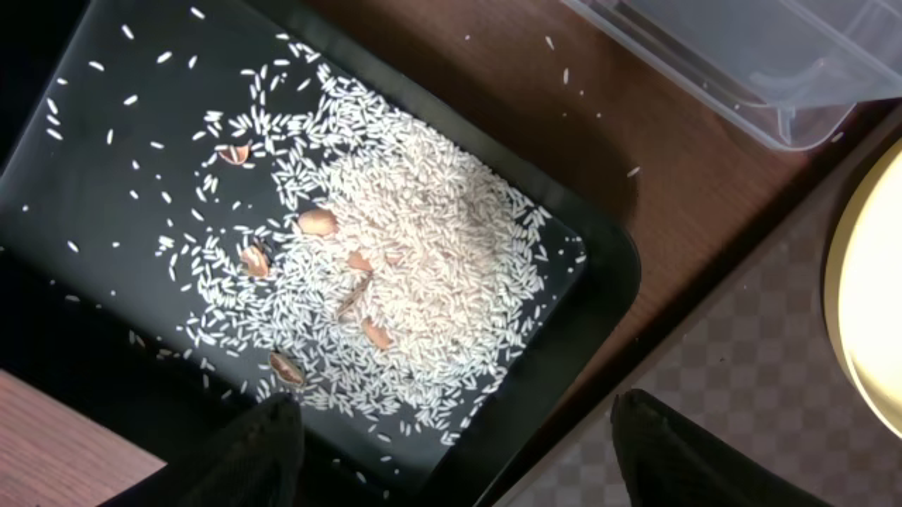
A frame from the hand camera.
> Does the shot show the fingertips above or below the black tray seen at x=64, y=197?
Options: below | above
below
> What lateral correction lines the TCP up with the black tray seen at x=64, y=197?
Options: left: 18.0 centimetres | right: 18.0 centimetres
left: 18.0 centimetres
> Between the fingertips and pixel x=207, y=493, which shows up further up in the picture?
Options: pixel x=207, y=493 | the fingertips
the fingertips
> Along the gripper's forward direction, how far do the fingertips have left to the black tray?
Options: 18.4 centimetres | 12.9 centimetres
12.9 centimetres
